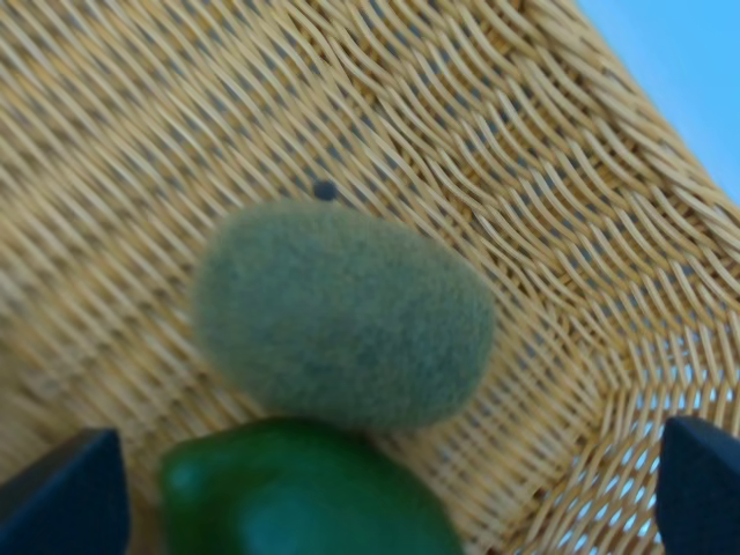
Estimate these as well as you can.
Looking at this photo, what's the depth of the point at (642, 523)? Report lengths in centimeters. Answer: 20.1 cm.
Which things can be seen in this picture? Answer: A fuzzy oval object like a kiwi, a shiny green object, a wicker basket, a blue area in a corner and two dark gripper tips are in view.
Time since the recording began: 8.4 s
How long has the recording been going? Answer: The recording has been going for 8.4 seconds.
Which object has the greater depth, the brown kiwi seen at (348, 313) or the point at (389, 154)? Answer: The point at (389, 154).
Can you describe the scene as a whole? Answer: The camera looks down into a tan woven basket holding a fuzzy, greenish-brown oval item that looks like a kiwi, next to a glossy green item. Dark gripper tips show at the lower left and right edges, and a bright blue area is visible beyond the basket's rim.
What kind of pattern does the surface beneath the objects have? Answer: A woven, wicker-like pattern
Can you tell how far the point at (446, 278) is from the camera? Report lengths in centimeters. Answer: 17.0 cm.
